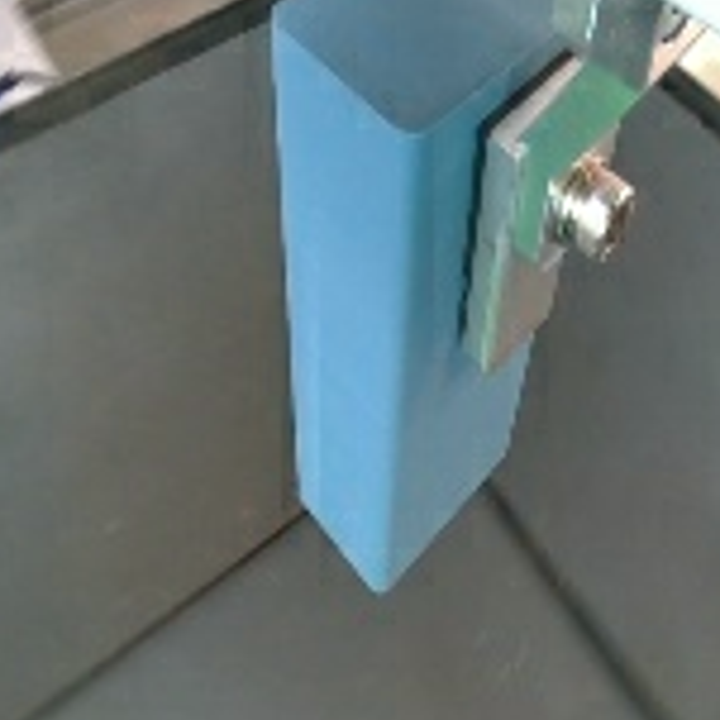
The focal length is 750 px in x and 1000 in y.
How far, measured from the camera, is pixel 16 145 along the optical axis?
38.9 centimetres

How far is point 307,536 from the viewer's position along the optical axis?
46.1cm

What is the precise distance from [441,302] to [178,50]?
0.324 m

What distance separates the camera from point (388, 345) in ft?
0.468

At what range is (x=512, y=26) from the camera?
0.418 ft

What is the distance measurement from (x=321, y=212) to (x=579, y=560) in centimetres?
33.3

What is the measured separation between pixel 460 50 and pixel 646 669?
1.144 ft

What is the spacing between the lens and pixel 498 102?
4.98 inches

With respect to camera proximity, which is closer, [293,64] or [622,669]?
[293,64]

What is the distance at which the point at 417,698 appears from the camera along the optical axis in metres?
0.411

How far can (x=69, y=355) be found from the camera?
401mm

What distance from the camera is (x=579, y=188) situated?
4.74 inches

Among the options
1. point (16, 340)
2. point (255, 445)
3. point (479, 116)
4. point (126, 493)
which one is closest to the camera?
point (479, 116)

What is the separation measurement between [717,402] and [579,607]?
0.384ft

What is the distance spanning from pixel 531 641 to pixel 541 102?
34.5 cm

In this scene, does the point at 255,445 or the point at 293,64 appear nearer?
the point at 293,64

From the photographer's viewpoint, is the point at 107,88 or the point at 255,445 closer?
the point at 107,88

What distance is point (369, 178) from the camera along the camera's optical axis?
0.128m

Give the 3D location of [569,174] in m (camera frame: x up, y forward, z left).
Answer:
(0.023, 0.122, -0.034)

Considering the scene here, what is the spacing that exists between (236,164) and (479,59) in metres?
0.324

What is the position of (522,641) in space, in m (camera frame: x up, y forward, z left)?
(-0.122, 0.425, -0.094)

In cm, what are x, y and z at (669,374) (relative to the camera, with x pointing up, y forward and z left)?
(-0.6, 40.9, -17.2)

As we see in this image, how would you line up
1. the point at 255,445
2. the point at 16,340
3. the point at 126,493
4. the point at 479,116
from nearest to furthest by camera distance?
the point at 479,116
the point at 16,340
the point at 126,493
the point at 255,445
